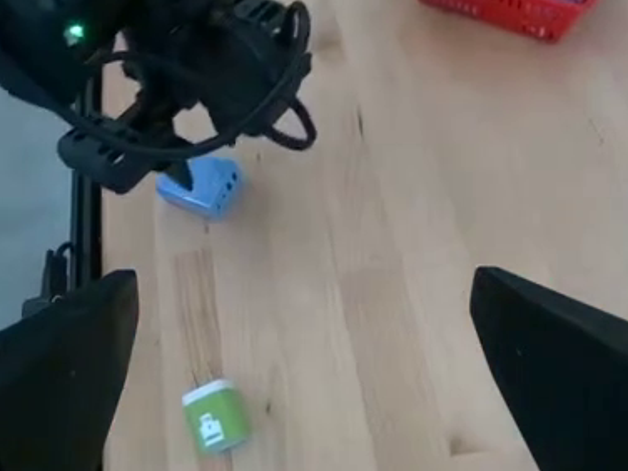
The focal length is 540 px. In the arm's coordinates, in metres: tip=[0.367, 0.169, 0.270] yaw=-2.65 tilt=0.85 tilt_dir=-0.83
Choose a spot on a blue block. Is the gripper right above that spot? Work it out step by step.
Blue block: at (201, 184)
Where the gripper would land: (391, 412)
Gap right in the image ≈ -0.129 m
Gap up in the image ≈ 0.170 m
Image right, in the arm's axes = (cos(yaw), sin(yaw)) = (cos(-2.65), sin(-2.65)) = (-0.882, -0.472)
Image up, in the arm's axes = (-sin(yaw), cos(yaw)) = (0.472, -0.882)
Move = gap right × image right + gap up × image up = -0.129 × (-0.882, -0.472) + 0.170 × (0.472, -0.882) = (0.194, -0.089) m
Target = tip + move = (0.367, 0.169) + (0.194, -0.089) = (0.561, 0.080) m
Distance to move = √(0.194² + (-0.089)²) = 0.213 m
Lined up (within 0.02 m)? 0.213 ≥ 0.02, so no
